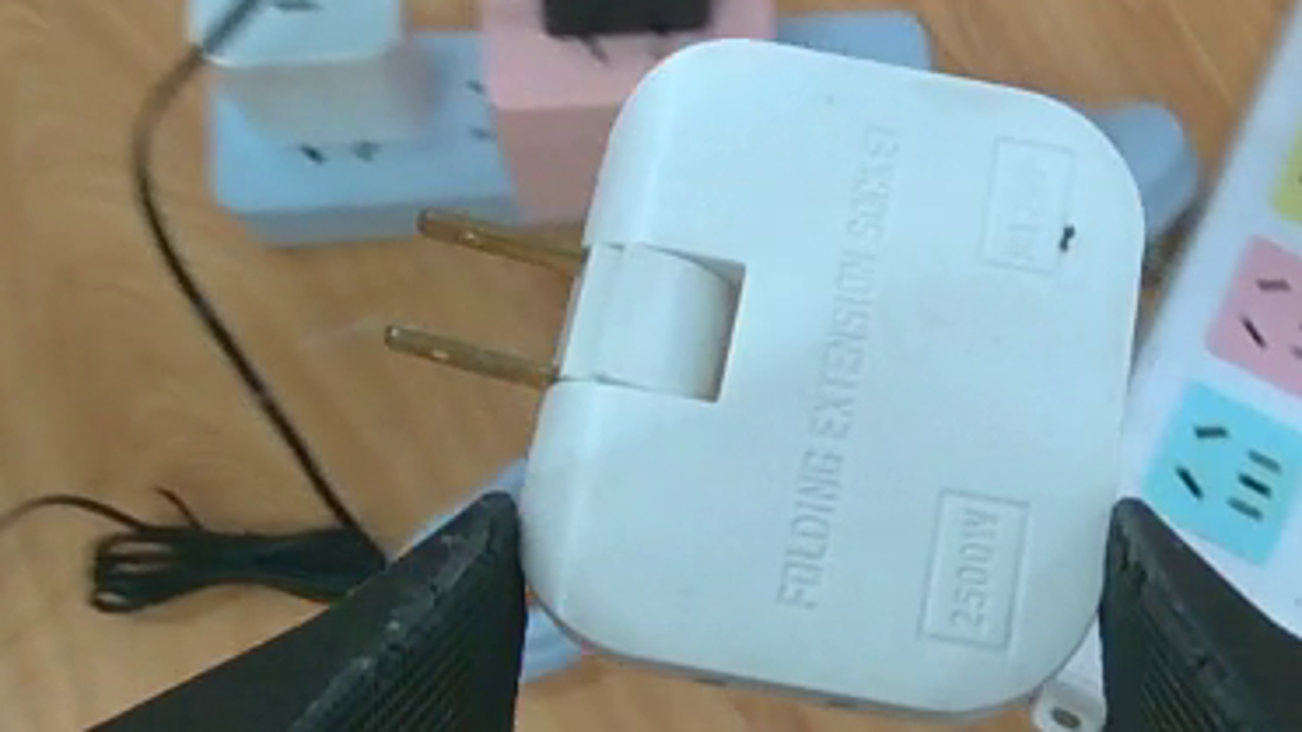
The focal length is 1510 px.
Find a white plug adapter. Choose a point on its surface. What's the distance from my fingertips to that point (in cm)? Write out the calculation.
Where the fingertips would meet: pixel (814, 536), depth ≈ 14.9 cm
White plug adapter: pixel (820, 453), depth ≈ 14.1 cm
Forward = object depth − fingertip depth = 14.1 − 14.9 = -0.8 cm
Right of the fingertips ≈ 0.1 cm
Down from the fingertips ≈ -0.9 cm
Total distance = √(forward² + right² + down²) = √((-0.8)² + 0.1² + (-0.9)²) = 1.2 cm
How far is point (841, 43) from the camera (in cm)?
37.7
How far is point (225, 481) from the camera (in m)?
0.35
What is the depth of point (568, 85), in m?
0.30
